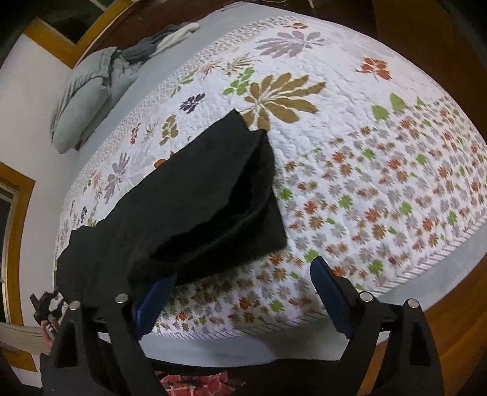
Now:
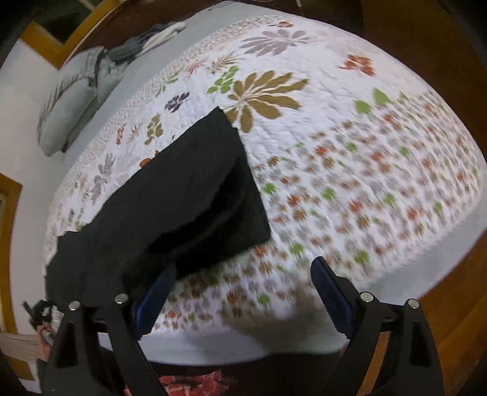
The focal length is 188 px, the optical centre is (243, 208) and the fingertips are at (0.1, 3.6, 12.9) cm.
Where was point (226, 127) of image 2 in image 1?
[243, 129]
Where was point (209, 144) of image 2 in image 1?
[225, 147]
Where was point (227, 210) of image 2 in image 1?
[242, 213]
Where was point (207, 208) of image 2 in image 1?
[222, 210]
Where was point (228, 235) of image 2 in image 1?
[243, 239]
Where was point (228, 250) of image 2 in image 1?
[243, 255]
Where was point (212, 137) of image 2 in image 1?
[228, 140]
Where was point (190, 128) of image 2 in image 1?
[206, 129]
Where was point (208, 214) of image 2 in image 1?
[223, 216]
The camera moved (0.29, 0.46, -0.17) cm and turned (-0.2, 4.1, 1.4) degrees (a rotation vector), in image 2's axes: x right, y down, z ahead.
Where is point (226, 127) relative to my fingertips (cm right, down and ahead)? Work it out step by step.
In image 1: (243, 129)
Lens distortion: small
Without the rotation = (243, 129) rotated by (0.2, -4.1, -1.4) degrees = (228, 128)
Parallax in x = 228 - 226 = 2 px, too small to triangulate
Depth by eye ≈ 23.3 cm
Right of the camera ≈ -2.2 cm
Down from the camera ≈ -10.8 cm
From the fingertips = (right, down, depth) - fingertips = (-2.2, -10.8, 23.3) - (0.1, 3.6, 12.9) = (-2.3, -14.4, 10.4) cm
Between the fingers? no
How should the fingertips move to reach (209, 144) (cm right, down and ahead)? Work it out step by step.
In image 1: (225, 147)
Lens distortion: small
Without the rotation = (225, 147) rotated by (0.2, -4.1, -1.4) degrees = (210, 146)
Parallax in y = 146 - 144 = 2 px, too small to triangulate
Depth by eye ≈ 23.7 cm
Right of the camera ≈ -4.5 cm
Down from the camera ≈ -8.5 cm
From the fingertips = (right, down, depth) - fingertips = (-4.5, -8.5, 23.7) - (0.1, 3.6, 12.9) = (-4.6, -12.1, 10.8) cm
Between the fingers? no
